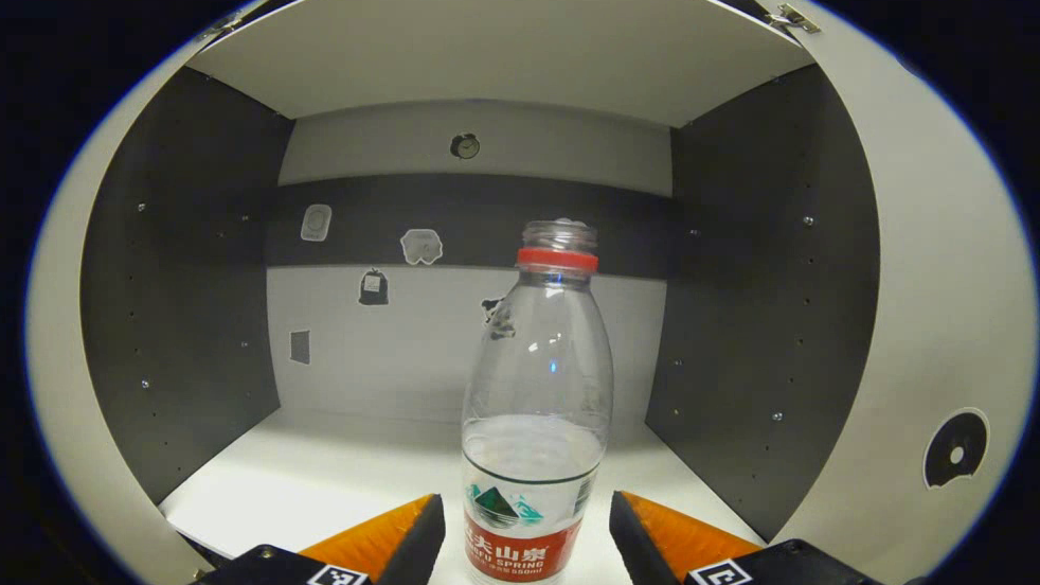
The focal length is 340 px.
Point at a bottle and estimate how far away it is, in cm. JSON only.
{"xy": [538, 391], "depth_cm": 11.7}
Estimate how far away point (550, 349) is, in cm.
11.8
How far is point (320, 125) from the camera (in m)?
0.280
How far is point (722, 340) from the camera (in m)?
0.275
